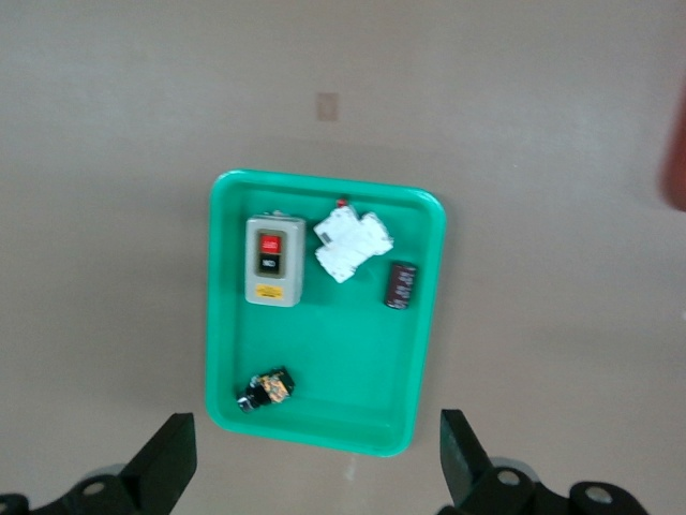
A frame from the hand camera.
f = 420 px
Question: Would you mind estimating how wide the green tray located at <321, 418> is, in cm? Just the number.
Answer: 26.3

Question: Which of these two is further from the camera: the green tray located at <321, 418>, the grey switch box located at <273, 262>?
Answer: green tray

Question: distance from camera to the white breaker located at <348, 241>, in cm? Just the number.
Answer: 45.1

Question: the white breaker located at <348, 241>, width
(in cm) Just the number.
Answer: 8.1

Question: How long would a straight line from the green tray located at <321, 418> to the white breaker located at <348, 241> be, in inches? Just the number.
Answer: 9.6

